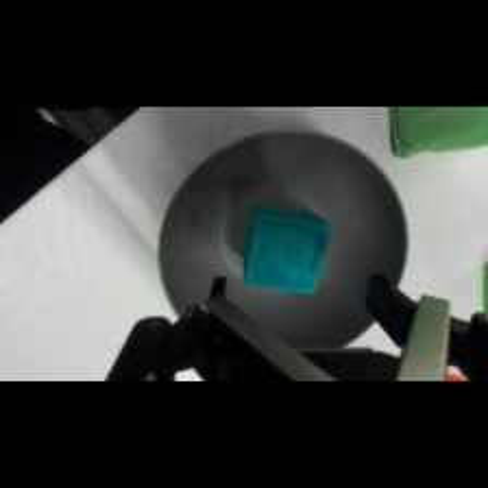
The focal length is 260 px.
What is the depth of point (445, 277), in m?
0.262
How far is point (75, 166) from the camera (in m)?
0.221
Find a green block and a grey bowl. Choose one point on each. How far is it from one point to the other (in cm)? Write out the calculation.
Green block: at (436, 131), depth: about 19.6 cm
Grey bowl: at (208, 186), depth: about 19.8 cm
Gap across the image: about 17.5 cm
Depth gap = 19.8 - 19.6 = 0.2 cm
Distance = sqrt(gap across the image^2 + depth gap^2) = sqrt(17.5^2 + 0.2^2) = 17.5 cm
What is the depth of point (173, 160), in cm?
22.1
